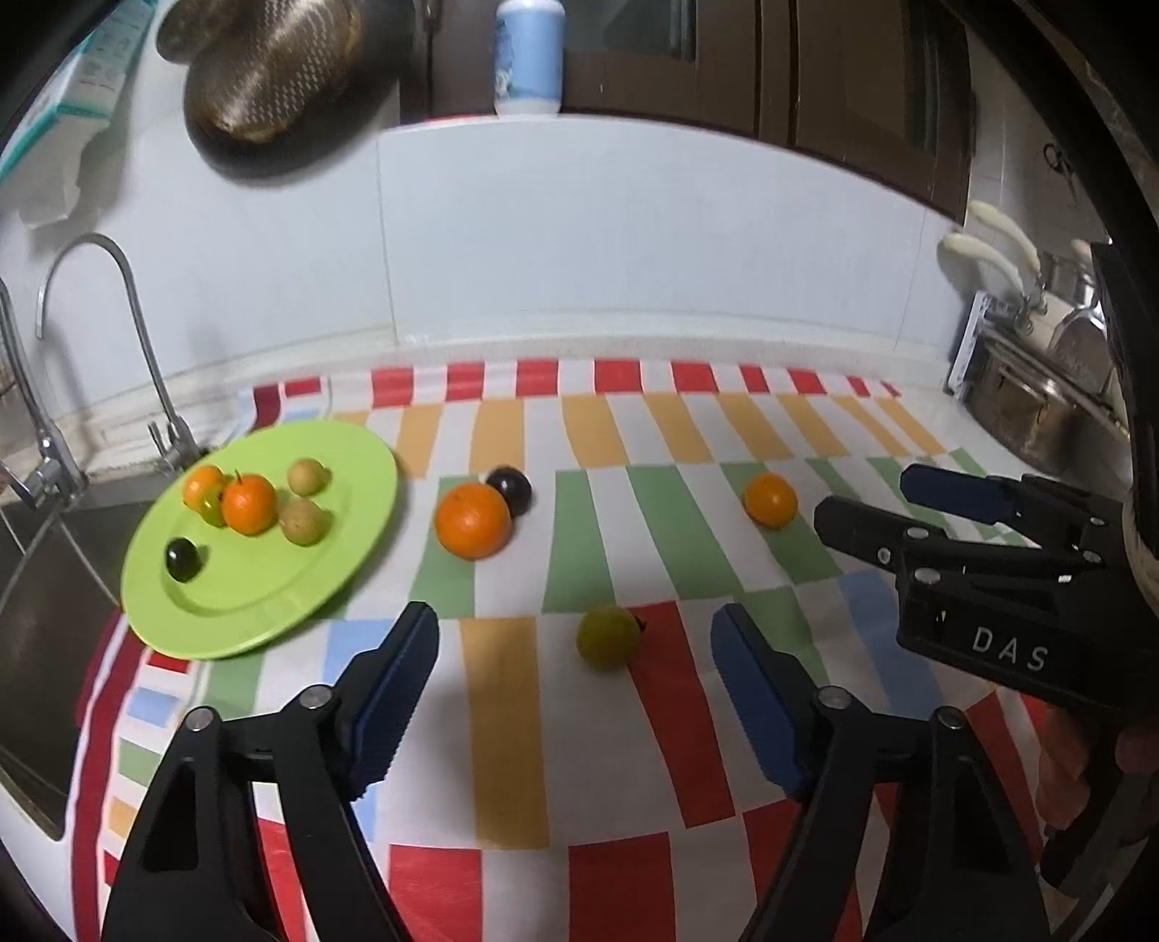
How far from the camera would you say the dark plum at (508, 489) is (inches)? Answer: Somewhere near 10 inches.
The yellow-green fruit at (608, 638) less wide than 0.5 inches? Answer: no
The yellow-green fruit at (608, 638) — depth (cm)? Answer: I'd say 18 centimeters.
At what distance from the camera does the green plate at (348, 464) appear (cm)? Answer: Around 28 centimeters.
